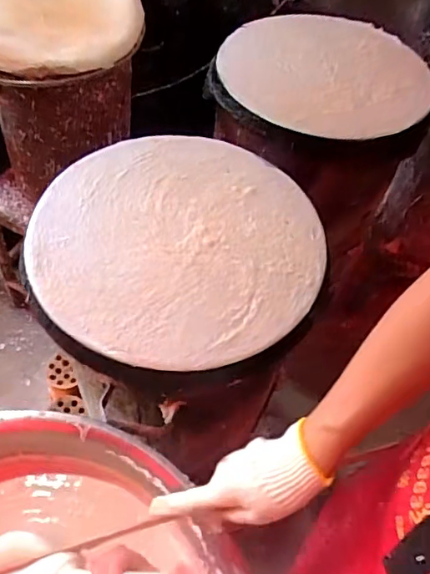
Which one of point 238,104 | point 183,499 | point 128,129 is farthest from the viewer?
point 128,129

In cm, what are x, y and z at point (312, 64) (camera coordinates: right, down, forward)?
(17.6, -40.3, 90.6)

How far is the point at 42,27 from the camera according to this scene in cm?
90.0

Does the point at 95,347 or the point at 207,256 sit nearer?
the point at 95,347

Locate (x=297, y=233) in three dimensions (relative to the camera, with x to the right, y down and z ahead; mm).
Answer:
(106, -70, 660)

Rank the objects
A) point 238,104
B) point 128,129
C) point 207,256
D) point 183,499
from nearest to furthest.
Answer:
point 183,499 < point 207,256 < point 238,104 < point 128,129

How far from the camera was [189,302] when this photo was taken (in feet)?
1.927

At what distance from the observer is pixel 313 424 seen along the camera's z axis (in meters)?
0.489

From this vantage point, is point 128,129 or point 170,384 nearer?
point 170,384

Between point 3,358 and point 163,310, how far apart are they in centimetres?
100.4

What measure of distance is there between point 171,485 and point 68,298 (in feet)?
0.835

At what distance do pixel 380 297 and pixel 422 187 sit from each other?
39.0cm

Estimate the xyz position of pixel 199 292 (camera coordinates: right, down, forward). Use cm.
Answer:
(-1.9, 0.6, 59.5)

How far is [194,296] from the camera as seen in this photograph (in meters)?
0.592

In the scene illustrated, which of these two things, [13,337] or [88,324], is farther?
[13,337]

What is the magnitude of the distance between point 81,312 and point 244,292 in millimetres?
191

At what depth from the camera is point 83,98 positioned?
891mm

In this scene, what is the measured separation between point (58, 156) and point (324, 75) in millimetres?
544

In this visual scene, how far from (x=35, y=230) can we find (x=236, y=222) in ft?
0.850

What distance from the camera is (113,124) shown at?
1072mm

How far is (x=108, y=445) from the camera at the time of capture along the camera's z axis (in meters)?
0.622

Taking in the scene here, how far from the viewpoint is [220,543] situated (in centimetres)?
58.6

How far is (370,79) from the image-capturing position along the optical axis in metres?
0.910
